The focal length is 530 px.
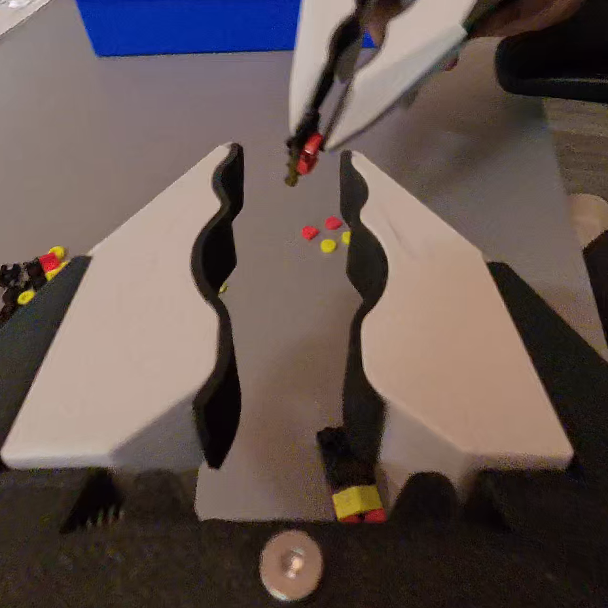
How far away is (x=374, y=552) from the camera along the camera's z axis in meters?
0.057

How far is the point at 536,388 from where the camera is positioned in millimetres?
76

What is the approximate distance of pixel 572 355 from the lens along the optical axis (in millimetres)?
80

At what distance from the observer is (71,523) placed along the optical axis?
0.205 ft

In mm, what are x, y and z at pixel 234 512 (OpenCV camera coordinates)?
(-25, 70, 207)

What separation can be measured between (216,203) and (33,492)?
6.0 centimetres

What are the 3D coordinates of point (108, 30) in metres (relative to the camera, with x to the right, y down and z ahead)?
(-0.161, -0.229, 0.399)

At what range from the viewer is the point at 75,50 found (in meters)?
0.426

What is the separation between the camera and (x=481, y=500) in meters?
0.069

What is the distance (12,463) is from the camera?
6.7 centimetres

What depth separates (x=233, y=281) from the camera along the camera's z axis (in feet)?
0.893

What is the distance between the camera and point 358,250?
4.23 inches

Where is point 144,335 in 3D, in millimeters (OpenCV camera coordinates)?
(-24, 3, 81)
